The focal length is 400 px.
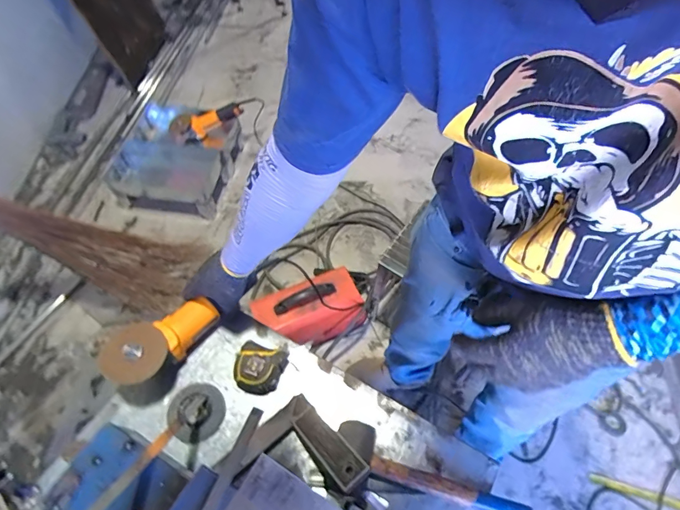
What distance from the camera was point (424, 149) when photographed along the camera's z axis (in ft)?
5.51

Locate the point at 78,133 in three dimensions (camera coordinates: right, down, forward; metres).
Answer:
(-1.206, -0.559, 1.835)

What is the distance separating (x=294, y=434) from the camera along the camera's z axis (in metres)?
0.65

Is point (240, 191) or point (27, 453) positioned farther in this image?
point (240, 191)

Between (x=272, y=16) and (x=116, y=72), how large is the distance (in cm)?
89.2

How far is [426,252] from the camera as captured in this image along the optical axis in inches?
24.48

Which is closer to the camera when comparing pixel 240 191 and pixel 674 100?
pixel 674 100

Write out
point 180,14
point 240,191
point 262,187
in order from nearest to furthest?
point 262,187 → point 240,191 → point 180,14

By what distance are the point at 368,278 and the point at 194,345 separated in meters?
0.73

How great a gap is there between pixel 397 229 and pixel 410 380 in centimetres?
56.6

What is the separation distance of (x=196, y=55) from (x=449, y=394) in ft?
6.85

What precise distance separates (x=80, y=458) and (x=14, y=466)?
86.7 centimetres

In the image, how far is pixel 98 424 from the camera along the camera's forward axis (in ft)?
2.12

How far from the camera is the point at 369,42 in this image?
0.27m

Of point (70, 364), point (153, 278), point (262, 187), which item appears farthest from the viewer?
point (153, 278)

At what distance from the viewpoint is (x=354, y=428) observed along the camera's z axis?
0.61 meters

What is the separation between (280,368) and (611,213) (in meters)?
0.54

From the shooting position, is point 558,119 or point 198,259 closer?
point 558,119

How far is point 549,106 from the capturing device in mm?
242

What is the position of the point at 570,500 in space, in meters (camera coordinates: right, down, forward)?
(0.615, 0.654, 1.058)

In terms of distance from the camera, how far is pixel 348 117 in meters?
0.34

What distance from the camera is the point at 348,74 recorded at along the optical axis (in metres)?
0.30

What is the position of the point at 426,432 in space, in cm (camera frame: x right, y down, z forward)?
(14.3, 29.4, 65.7)
